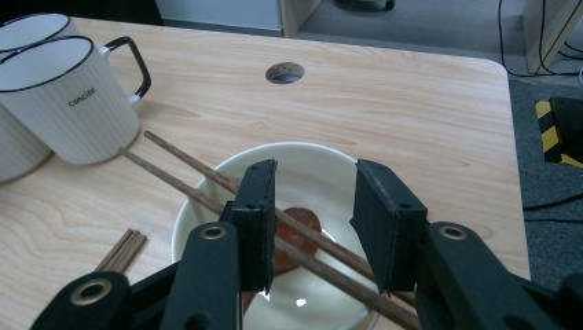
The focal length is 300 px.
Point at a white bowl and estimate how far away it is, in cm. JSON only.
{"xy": [307, 304], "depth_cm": 19.7}
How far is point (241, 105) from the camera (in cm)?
34.3
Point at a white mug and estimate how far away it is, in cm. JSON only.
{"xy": [63, 96], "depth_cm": 24.4}
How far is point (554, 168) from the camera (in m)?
0.945
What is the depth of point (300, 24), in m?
1.714
